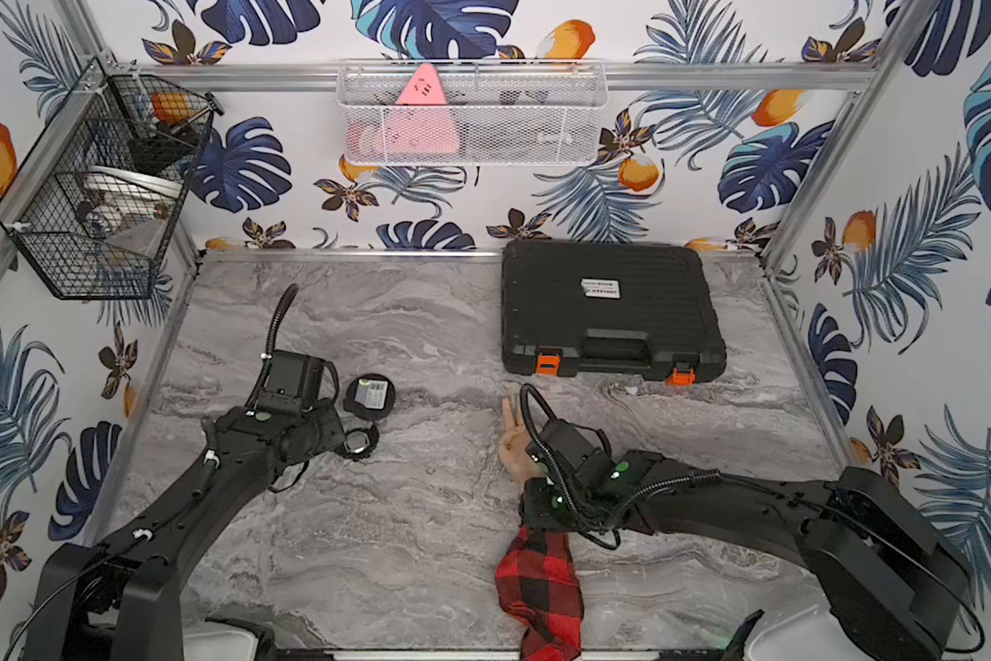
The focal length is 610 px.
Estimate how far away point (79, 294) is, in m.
0.808
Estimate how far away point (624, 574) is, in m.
0.853
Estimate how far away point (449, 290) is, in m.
1.189
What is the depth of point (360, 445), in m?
0.952
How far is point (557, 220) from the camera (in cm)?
122.4
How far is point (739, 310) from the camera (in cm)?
115.9
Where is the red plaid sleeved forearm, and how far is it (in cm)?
(537, 578), 80.6 cm
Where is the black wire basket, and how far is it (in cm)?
(91, 212), 85.3 cm
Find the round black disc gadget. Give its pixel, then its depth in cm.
(371, 396), 101.3 cm
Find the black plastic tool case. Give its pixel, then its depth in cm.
(631, 310), 106.5 cm
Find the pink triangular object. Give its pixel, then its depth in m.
(422, 112), 0.941 m
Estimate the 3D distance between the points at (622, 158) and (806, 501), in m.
0.749
